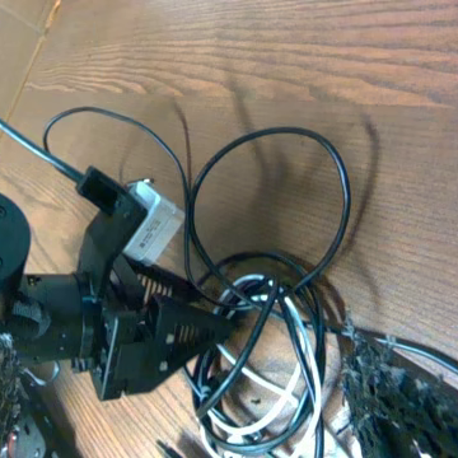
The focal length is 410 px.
<question>How far does the TCP still need to travel forward to reach the level of the white plug?
Options: 10.7 cm | 16.1 cm</question>
<answer>16.1 cm</answer>
<question>sideways offset the white plug vs gripper</question>
<answer>left 0.8 cm</answer>
